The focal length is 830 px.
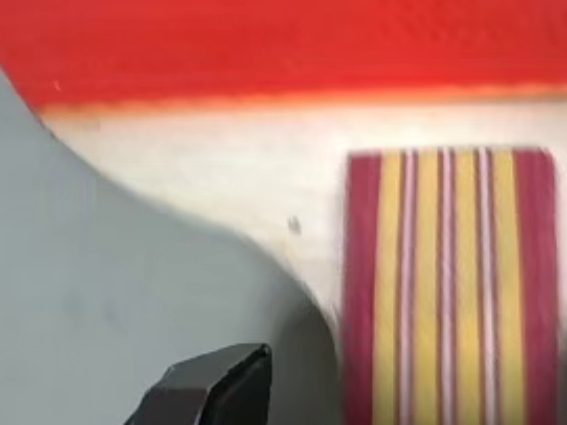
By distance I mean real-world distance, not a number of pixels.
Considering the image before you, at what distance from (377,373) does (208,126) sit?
1.63 inches

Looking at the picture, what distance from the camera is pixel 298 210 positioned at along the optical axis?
4.22 inches

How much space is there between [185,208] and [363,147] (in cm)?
2.5

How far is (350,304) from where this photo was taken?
0.324ft

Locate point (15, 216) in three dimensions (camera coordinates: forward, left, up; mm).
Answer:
(127, 40, -1)

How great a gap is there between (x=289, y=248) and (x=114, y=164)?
27mm

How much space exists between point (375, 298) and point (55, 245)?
2.04 inches

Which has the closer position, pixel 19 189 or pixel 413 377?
pixel 413 377

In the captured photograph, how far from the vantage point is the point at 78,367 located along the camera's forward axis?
0.385 ft

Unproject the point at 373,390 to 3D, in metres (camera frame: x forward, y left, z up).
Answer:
(0.092, -0.010, -0.020)

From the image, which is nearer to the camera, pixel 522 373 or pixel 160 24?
pixel 522 373

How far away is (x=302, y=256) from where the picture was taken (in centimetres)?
10.5

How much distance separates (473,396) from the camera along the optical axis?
88 millimetres

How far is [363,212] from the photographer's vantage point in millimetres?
103

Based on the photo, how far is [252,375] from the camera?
8.8cm

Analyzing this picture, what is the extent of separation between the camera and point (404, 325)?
0.094 metres

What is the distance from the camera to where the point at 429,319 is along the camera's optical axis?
0.308ft

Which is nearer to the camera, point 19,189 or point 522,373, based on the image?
point 522,373

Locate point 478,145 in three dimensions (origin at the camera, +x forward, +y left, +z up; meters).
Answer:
(0.105, -0.025, 0.008)

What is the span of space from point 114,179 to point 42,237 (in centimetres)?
1.9
